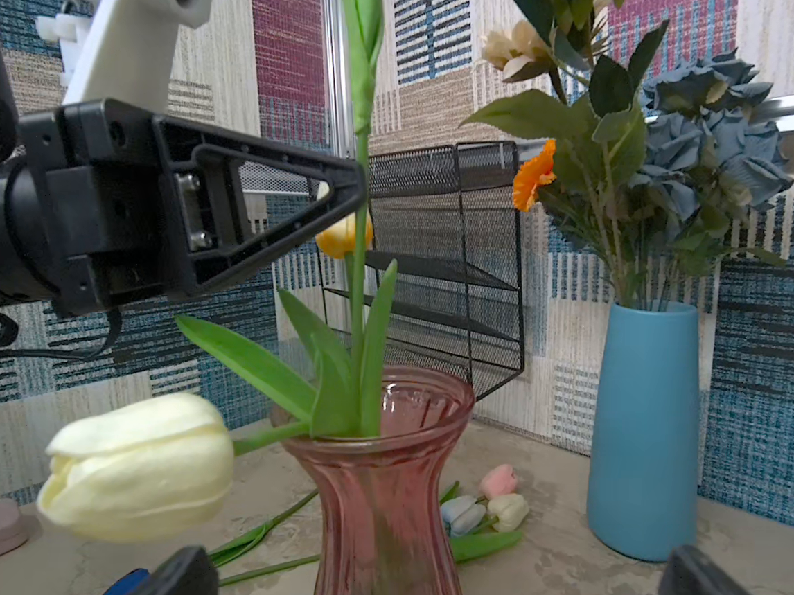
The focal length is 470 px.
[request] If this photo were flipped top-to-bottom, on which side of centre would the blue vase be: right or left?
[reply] right
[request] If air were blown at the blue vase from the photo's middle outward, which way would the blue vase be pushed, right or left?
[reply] right
